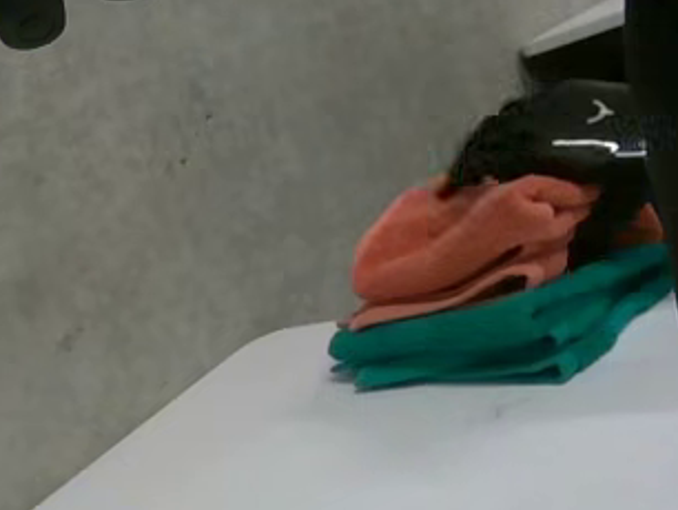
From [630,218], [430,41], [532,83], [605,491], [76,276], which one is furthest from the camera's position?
[532,83]

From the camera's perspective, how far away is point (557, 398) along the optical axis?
553mm

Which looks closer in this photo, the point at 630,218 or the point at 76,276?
the point at 630,218

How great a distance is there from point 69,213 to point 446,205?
35.2 centimetres

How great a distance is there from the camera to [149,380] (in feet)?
2.750

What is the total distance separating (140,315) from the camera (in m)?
0.844

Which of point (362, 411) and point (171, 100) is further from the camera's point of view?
point (171, 100)

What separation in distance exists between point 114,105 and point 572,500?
607 mm

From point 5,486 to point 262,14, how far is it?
0.647 m

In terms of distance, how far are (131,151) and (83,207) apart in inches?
3.57

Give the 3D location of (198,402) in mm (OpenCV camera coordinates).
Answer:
(-135, 141, 820)

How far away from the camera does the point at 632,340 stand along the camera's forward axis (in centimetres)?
59.9

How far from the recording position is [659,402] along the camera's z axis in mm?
506

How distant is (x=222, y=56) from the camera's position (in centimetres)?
101.0

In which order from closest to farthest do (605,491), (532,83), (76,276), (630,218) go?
1. (605,491)
2. (630,218)
3. (76,276)
4. (532,83)

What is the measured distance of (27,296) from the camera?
2.443 feet

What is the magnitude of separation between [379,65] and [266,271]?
0.429 meters

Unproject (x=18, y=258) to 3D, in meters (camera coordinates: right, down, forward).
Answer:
(-0.279, 0.003, 0.743)

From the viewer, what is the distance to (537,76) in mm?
1778

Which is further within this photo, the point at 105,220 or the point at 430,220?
the point at 105,220

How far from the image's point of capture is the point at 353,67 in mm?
1231

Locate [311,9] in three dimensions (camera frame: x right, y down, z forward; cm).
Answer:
(-3.8, -32.4, 117.3)

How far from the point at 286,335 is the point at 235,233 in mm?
136
